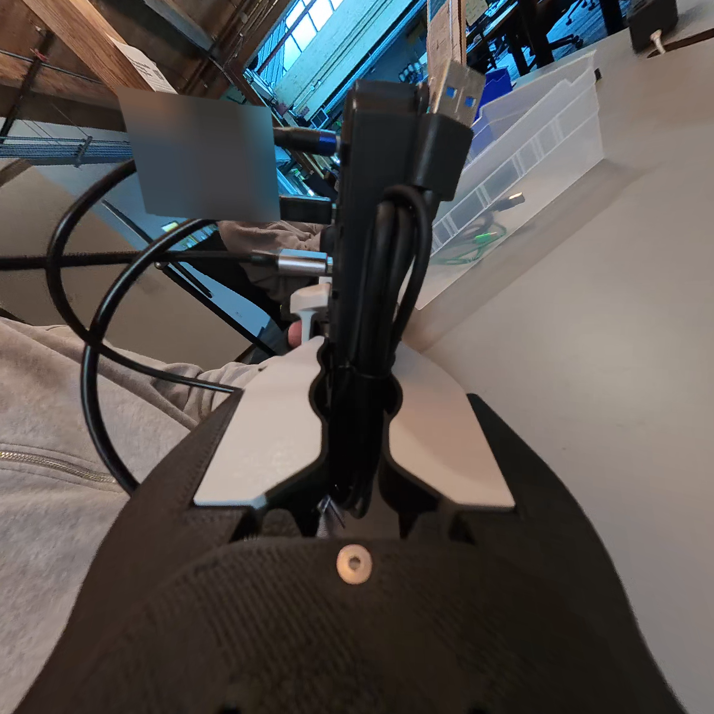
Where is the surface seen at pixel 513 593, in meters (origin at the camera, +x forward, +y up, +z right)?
(0.047, -0.038, 0.025)

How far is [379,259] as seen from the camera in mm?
85

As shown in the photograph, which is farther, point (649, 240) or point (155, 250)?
point (649, 240)

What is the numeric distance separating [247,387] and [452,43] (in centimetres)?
128.8

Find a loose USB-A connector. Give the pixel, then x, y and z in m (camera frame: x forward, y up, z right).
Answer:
[457,92], at (0.077, 0.068, 0.026)

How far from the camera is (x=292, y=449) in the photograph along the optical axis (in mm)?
75

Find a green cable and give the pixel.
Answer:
(483,239)

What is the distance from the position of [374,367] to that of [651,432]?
0.539 ft

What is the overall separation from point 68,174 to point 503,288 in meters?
5.066

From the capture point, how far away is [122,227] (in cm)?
363.3

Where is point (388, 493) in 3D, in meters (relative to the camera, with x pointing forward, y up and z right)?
(0.077, -0.035, 0.008)

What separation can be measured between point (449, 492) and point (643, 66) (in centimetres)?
68.4

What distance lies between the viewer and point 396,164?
0.270ft

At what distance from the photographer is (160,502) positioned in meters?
0.063

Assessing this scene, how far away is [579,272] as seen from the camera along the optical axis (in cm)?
26.1

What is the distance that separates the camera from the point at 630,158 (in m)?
0.313

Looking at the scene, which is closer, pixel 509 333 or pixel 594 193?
pixel 509 333

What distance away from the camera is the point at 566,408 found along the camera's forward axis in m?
0.194

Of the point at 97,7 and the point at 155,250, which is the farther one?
the point at 97,7
